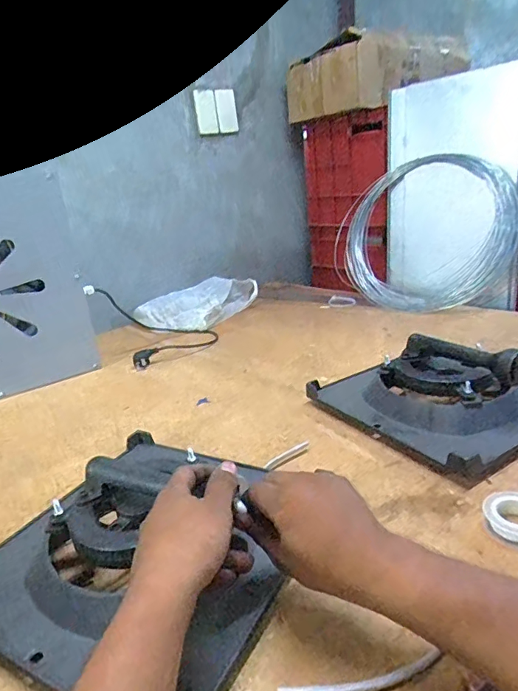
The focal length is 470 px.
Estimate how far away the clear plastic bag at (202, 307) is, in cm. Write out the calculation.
Endpoints: (142, 324), (256, 282)
True span ≈ 34.7 cm
Span in pixels = √((256 − 142)² + (324 − 282)²) = 121 px
Depth = focal length × true span ÷ span in pixels = 470 × 34.7 ÷ 121 = 134.8 cm
